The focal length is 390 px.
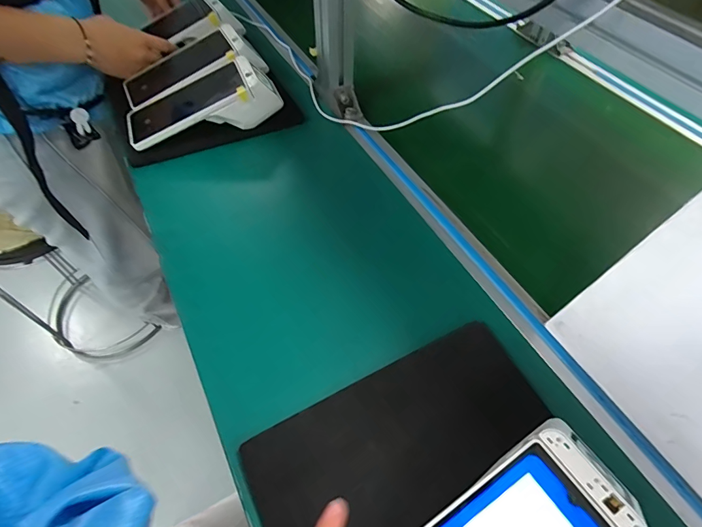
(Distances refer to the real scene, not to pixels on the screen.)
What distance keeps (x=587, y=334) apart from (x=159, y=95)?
1.999ft

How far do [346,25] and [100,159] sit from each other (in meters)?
0.425

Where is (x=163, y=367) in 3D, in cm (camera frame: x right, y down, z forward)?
(-56.1, 31.3, 117.2)

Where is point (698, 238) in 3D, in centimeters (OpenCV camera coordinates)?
(26.6, -1.9, 29.9)

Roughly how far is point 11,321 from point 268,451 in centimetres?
109.3

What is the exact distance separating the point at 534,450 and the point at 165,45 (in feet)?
2.326

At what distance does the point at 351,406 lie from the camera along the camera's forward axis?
0.340 metres

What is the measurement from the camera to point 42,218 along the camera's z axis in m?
0.629

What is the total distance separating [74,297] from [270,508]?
1.244 metres

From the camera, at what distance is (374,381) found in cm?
35.6

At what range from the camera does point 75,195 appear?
644 millimetres

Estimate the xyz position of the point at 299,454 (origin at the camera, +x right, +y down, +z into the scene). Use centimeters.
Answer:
(-4.2, 15.3, 31.3)

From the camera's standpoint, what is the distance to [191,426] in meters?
1.162

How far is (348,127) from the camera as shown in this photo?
0.578 metres

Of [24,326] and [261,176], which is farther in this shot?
[24,326]

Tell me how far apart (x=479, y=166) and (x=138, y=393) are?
117.2cm

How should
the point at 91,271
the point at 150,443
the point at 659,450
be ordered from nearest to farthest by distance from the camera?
the point at 659,450 → the point at 91,271 → the point at 150,443

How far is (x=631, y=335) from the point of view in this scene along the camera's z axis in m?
0.343

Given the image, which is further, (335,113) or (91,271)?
(91,271)

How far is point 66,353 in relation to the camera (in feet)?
3.754

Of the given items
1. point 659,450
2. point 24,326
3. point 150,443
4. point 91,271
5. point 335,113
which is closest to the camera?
point 659,450

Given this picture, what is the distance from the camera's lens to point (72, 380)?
1163 mm
